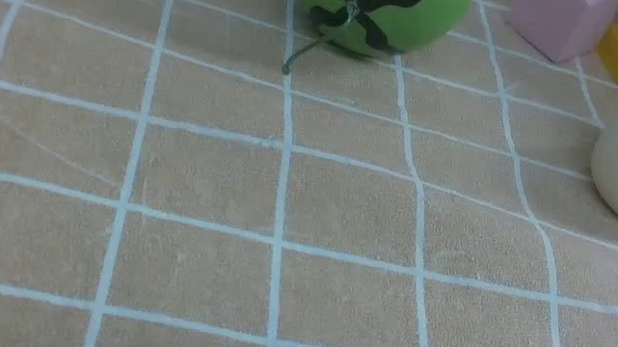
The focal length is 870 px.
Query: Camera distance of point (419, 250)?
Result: 283 mm.
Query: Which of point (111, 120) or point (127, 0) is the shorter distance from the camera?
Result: It looks like point (111, 120) is nearer.
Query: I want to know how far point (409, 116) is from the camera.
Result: The camera is 337 mm from point (409, 116).
